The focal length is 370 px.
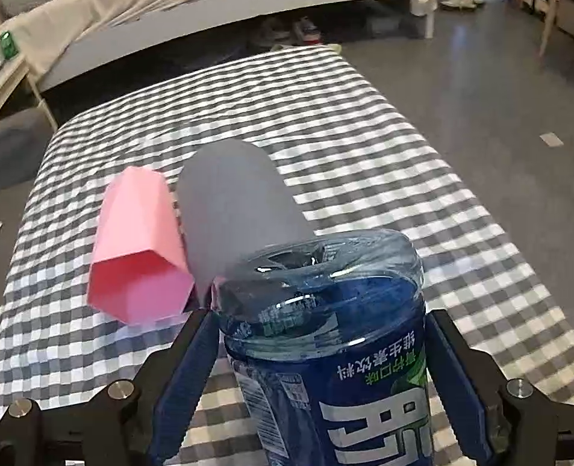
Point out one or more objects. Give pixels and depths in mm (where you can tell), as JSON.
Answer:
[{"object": "pink faceted cup", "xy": [140, 243], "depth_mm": 188}, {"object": "grey cup", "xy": [236, 206], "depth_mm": 185}, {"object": "blue clear-plastic cup", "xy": [332, 380]}]

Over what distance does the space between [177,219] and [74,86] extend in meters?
1.813

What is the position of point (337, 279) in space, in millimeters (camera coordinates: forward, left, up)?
(97, -13, -12)

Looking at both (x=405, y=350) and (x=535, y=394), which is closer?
(x=535, y=394)

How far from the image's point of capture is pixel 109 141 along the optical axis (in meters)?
0.372

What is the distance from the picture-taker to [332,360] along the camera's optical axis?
0.088 meters

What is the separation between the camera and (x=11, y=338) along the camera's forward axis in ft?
0.734

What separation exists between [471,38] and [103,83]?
1.917 meters

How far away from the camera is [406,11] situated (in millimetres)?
1583

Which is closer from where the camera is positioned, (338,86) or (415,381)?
(415,381)

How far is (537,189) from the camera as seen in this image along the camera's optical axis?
35.05 inches

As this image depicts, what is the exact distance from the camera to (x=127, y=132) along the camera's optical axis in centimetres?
37.7

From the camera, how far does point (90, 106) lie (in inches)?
58.27

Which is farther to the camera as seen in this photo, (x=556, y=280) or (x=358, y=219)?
(x=556, y=280)

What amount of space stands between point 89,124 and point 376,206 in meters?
0.372

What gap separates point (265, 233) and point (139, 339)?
0.118m

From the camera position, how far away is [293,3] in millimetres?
1330

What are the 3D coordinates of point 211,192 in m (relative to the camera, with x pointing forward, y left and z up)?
(0.198, 0.041, 0.022)
